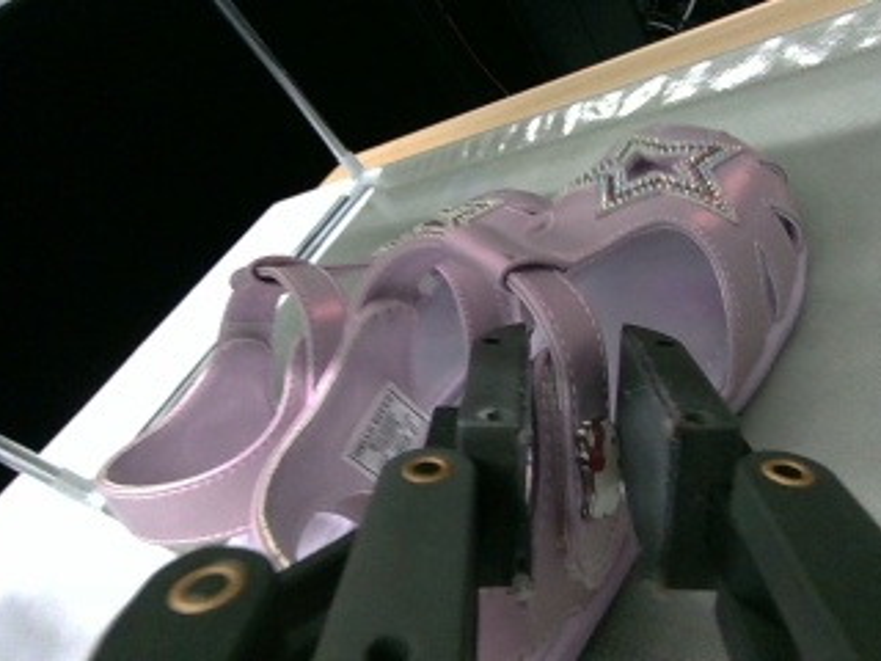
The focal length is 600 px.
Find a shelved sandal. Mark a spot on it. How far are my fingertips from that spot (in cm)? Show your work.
Where the fingertips would meet: pixel (560, 376), depth ≈ 11.2 cm
Shelved sandal: pixel (196, 502), depth ≈ 13.4 cm
Ahead = object depth - fingertip depth = 13.4 - 11.2 = 2.2 cm
Right of the fingertips ≈ -8.0 cm
Down from the fingertips ≈ 3.0 cm
Distance = √(ahead² + right² + down²) = √(2.2² + (-8.0)² + 3.0²) = 8.8 cm
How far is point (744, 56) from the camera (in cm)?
24.5
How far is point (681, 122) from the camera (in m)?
0.24
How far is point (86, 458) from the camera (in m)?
0.36
